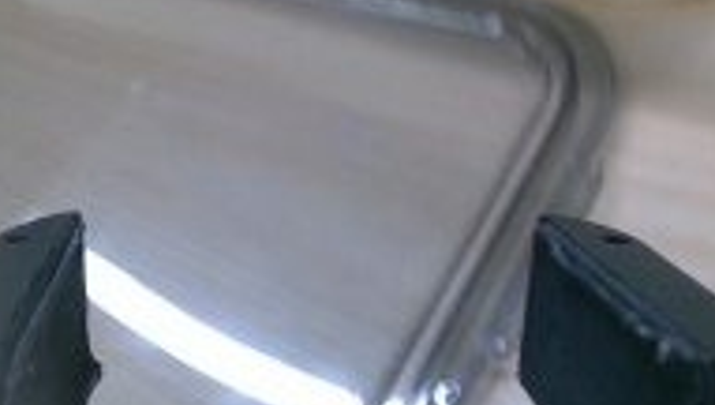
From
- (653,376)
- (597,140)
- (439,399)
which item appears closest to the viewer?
(653,376)

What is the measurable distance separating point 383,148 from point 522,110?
0.093 ft

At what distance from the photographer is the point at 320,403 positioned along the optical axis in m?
0.14

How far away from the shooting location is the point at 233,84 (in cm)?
19.2

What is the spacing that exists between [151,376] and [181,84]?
0.08 meters

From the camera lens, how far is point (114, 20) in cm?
21.5

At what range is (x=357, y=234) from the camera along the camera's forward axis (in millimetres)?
162

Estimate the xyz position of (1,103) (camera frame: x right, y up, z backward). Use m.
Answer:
(-0.095, 0.027, -0.207)

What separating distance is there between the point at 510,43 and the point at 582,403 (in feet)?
0.35

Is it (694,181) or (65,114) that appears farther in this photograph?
(65,114)

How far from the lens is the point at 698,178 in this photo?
6.10 inches

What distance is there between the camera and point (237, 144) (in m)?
0.18

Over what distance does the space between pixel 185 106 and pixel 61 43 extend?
5.1 cm

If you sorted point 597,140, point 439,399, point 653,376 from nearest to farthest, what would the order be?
1. point 653,376
2. point 439,399
3. point 597,140

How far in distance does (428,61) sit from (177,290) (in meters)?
0.07

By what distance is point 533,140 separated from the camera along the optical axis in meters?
0.17

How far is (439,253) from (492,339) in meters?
0.02

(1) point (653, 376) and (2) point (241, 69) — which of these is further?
(2) point (241, 69)

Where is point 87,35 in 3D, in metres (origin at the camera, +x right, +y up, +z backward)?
(-0.073, 0.046, -0.214)

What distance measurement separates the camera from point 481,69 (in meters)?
0.18

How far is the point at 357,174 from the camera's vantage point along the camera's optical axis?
0.17 metres

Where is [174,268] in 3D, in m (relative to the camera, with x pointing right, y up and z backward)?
(-0.038, -0.014, -0.166)
